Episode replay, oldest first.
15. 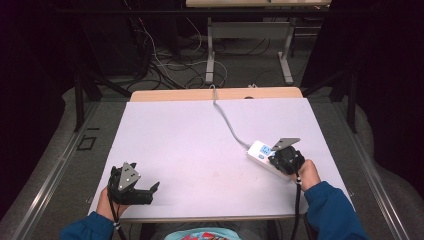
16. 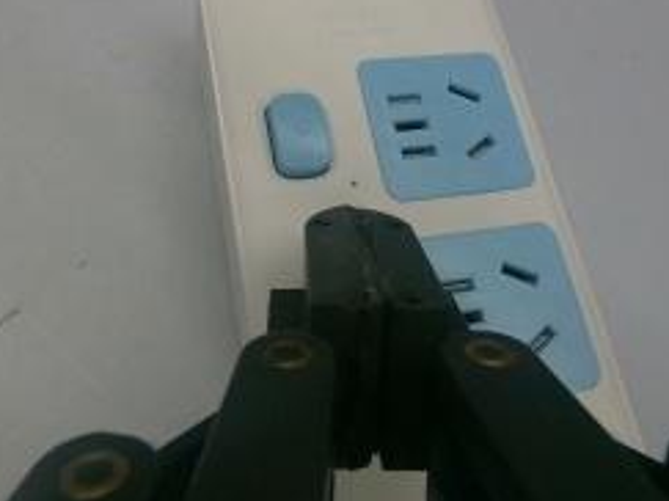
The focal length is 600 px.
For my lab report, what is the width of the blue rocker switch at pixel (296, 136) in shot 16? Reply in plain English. The span of the blue rocker switch at pixel (296, 136) in shot 16 from edge to edge is 12 mm.
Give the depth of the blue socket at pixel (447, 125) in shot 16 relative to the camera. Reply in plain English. From where the picture was taken, the blue socket at pixel (447, 125) in shot 16 is about 130 mm away.
